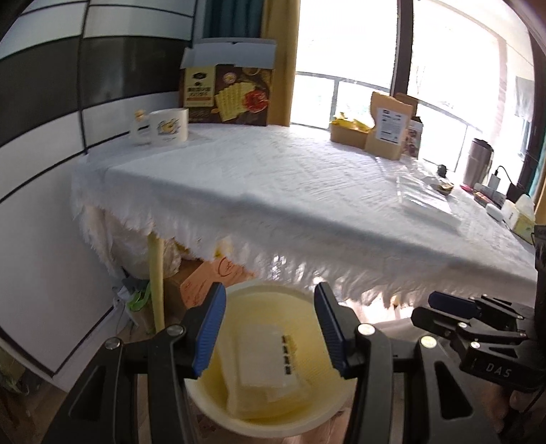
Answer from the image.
The actual distance between the small bottle at <139, 127> and the open cracker box at <229, 92> is close to 36.5 cm.
Depth comparison of the table at <272, 172> and the point at <163, 99>: the farther is the point at <163, 99>.
Seen from the camera, the open cracker box at <229, 92> lies at a depth of 65.9 cm.
The table at <272, 172> and the point at <189, 317> sit about 29.7 cm from each other.
